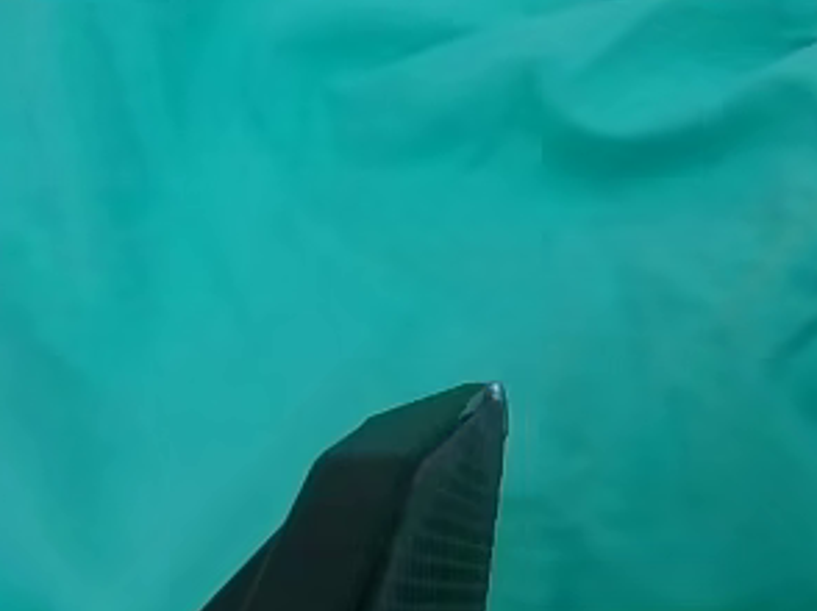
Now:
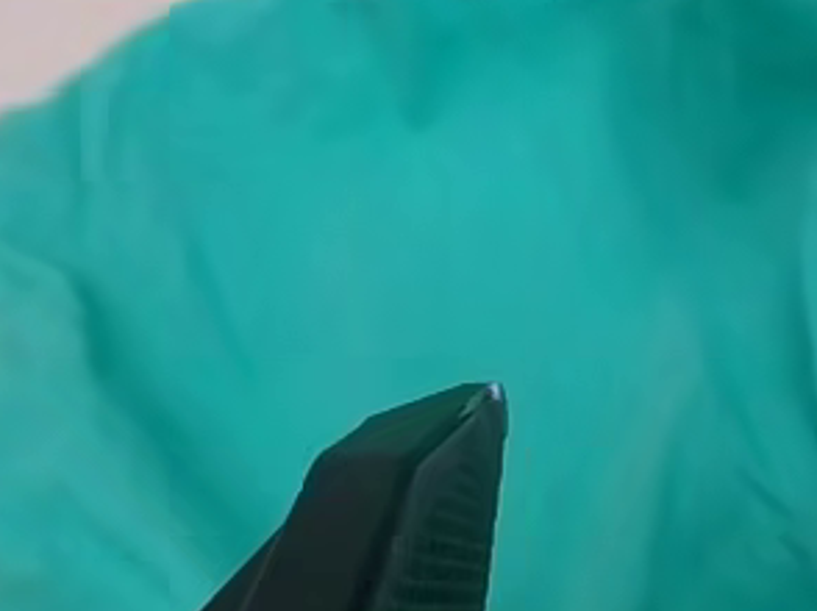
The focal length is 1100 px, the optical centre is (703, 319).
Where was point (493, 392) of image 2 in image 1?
on the gripper
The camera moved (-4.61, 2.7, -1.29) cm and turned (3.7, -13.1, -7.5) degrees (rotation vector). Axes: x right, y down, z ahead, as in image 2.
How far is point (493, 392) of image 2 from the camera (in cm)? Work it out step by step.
Match in image 1: it moves with the camera, so can't triangulate
Estimated depth: about 10.0 cm
